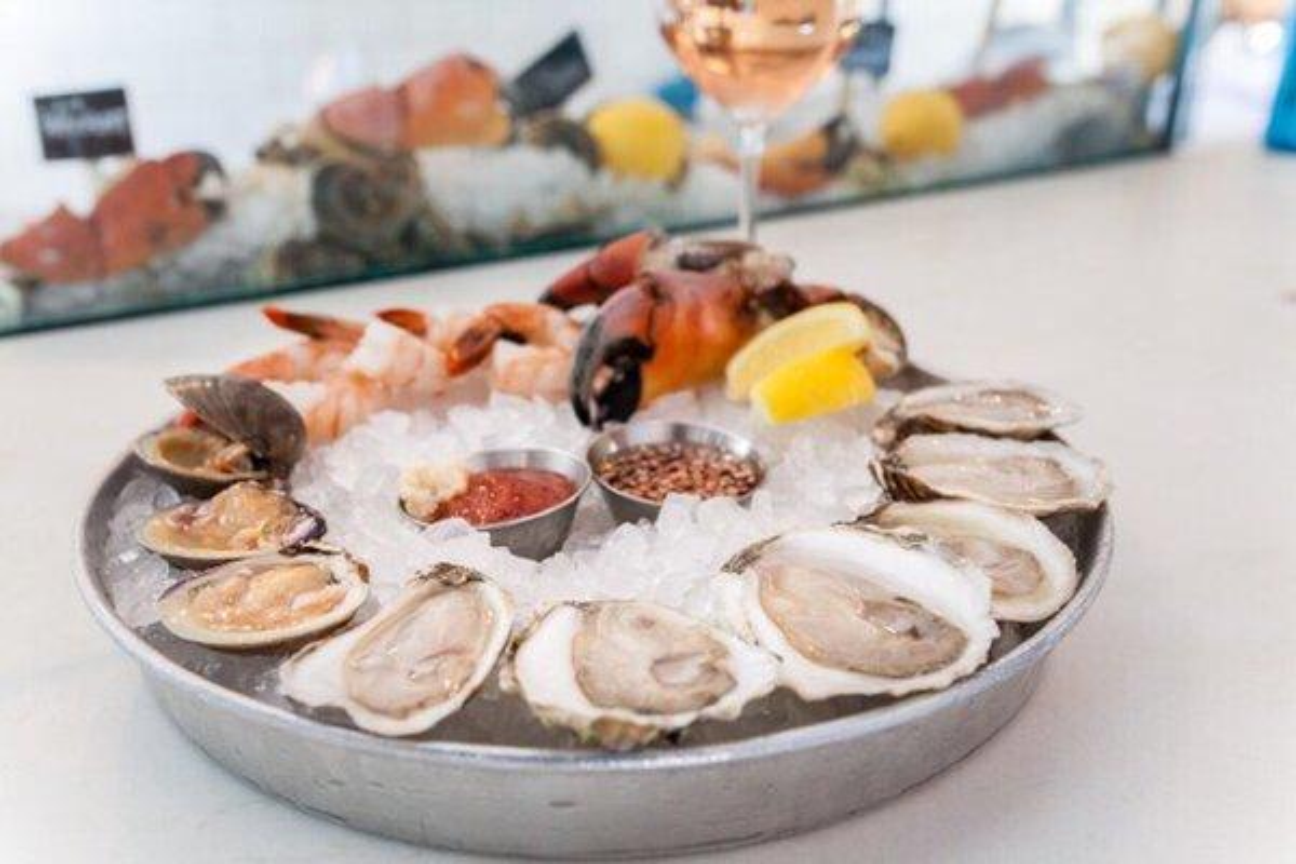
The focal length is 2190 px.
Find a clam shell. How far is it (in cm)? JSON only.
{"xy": [223, 556], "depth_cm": 69.7}
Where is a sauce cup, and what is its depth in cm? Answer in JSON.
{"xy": [536, 523], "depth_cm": 74.2}
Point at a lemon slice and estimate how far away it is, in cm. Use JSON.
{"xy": [795, 344], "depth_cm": 83.8}
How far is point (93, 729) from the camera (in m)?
0.700
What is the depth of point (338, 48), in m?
1.081
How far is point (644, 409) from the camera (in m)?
0.851
